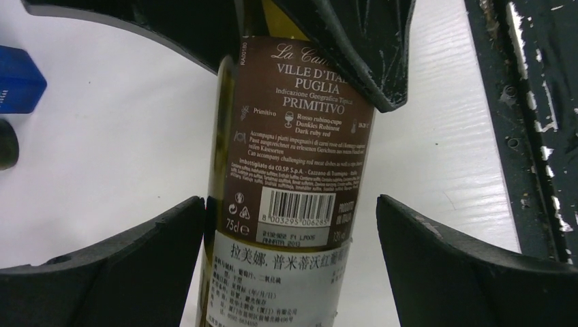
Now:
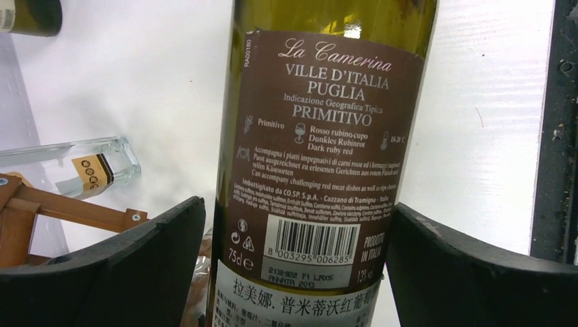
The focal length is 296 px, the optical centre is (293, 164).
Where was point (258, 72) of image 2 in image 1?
moved
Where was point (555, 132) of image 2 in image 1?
[523, 203]
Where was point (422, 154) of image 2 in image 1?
hidden
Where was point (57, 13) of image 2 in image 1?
[13, 146]
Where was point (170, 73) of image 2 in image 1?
[136, 191]
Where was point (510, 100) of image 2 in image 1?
[473, 181]
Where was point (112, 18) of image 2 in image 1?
[71, 144]
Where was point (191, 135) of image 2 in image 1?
hidden
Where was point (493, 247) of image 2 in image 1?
on the gripper
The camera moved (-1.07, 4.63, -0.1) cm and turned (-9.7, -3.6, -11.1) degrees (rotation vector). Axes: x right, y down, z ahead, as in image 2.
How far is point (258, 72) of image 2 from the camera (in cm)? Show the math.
In image 1: it moved, so can't triangulate
Estimated depth ≈ 8.7 cm
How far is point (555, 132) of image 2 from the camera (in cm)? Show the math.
In image 1: (523, 203)
Lens distortion: small
With the camera's turn undone = (523, 203) rotated by (9.7, 3.6, 11.1) degrees = (541, 200)
Disparity in y = 200 − 132 = 68 px
Pixels from centre = 200 − 164 = 36 px
Depth = (focal length × move down − pixels from centre × move ahead) ÷ disparity = (296 × 4.63 − 36 × (-0.1)) ÷ 68 = (1370.48 − (-3.6)) ÷ 68 = 1374.08 ÷ 68 = 20.2 cm
